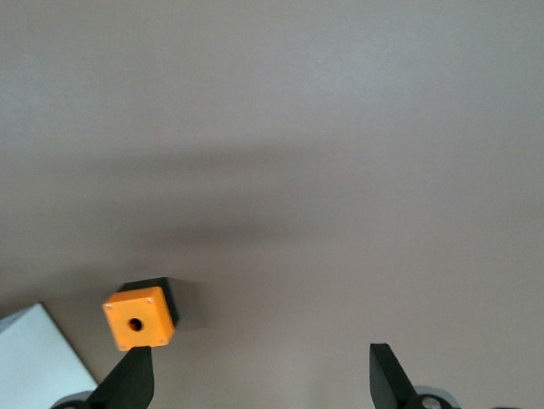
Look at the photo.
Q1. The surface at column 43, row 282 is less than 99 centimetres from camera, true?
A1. Yes.

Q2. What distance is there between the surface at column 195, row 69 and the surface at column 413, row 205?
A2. About 34.2 centimetres apart.

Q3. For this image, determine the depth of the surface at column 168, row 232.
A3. 53.9 centimetres, roughly.

